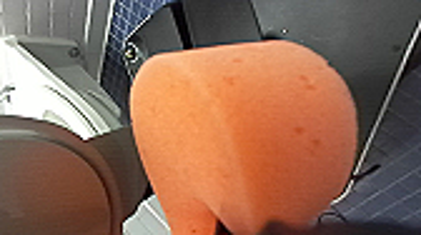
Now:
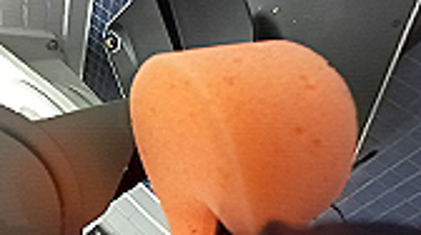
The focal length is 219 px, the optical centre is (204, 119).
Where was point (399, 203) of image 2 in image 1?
[407, 216]
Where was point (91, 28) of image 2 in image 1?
[109, 36]
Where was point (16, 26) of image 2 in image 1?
[42, 33]
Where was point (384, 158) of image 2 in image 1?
[391, 171]
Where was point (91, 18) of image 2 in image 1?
[111, 27]
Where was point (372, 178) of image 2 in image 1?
[378, 191]
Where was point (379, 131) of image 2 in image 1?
[384, 142]
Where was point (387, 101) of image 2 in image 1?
[392, 113]
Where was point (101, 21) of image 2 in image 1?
[120, 30]
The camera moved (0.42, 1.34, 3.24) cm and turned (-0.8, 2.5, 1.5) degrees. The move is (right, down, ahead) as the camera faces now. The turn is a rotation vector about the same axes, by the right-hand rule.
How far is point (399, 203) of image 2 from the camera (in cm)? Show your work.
Match in image 1: (407, 216)
Lens distortion: small
Without the rotation = (407, 216) rotated by (0.8, -2.5, -1.5) degrees = (391, 204)
Disparity in x = 391 - 399 = -8 px, too small to triangulate
Depth: about 61.5 cm
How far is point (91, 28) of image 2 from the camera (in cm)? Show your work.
Match in image 1: (109, 36)
Lens distortion: small
Without the rotation = (109, 36) rotated by (0.8, -2.5, -1.5) degrees = (95, 33)
Disparity in y = 33 - 28 = 5 px, too small to triangulate
Depth: about 100.2 cm
